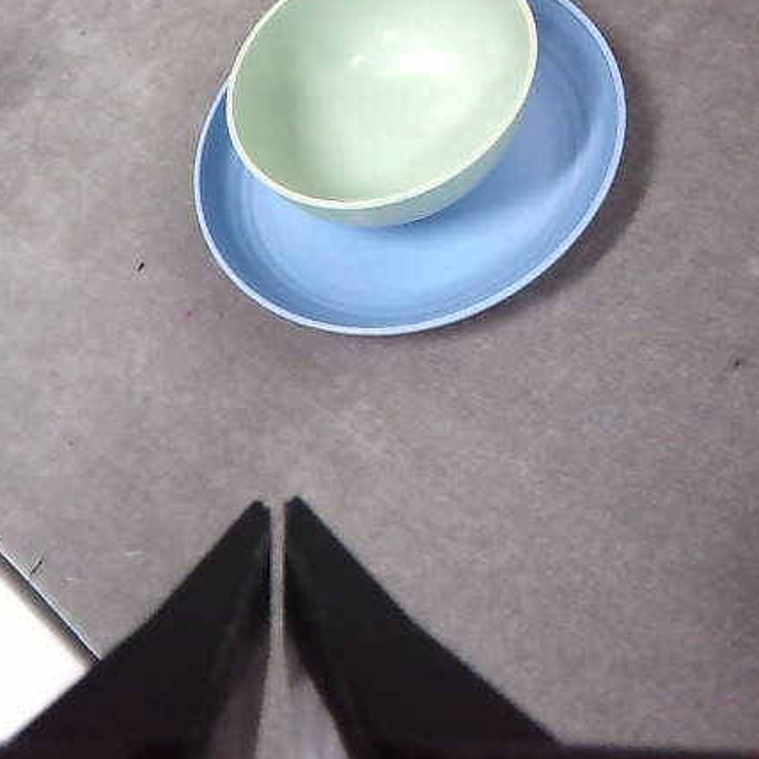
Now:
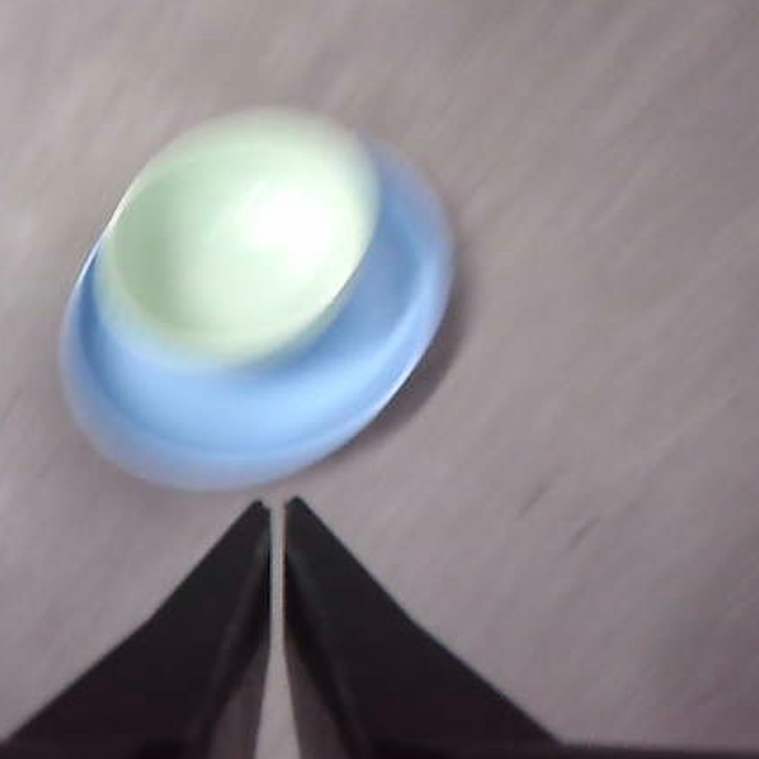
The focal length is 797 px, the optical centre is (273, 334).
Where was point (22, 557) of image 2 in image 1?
[163, 417]
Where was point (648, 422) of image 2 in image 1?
out of view
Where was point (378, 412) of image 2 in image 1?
[542, 266]
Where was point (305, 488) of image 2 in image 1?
[460, 348]
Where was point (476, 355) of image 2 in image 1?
[658, 200]
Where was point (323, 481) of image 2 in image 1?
[480, 341]
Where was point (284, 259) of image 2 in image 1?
[431, 100]
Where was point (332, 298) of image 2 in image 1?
[497, 135]
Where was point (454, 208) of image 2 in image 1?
[631, 32]
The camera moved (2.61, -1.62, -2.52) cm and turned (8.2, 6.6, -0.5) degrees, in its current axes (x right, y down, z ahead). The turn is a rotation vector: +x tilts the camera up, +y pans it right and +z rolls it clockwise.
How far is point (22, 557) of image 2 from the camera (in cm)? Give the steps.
Match in image 1: (163, 417)
Lens distortion: small
Without the rotation = (163, 417) rotated by (-8.2, -6.6, 0.5) degrees = (62, 537)
Shift in x = 62 − 22 = 40 px
Pixels from centre = 62 − 273 = -211 px
Depth = (focal length × move right − pixels from centre × move ahead) ÷ shift = (797 × 2.61 − (-211) × (-2.52)) ÷ 40 = (2080.17 − 531.72) ÷ 40 = 1548.45 ÷ 40 = 38.7 cm
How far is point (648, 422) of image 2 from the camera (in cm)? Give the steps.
Match in image 1: out of view, so can't triangulate
Estimated depth ≈ 36.6 cm
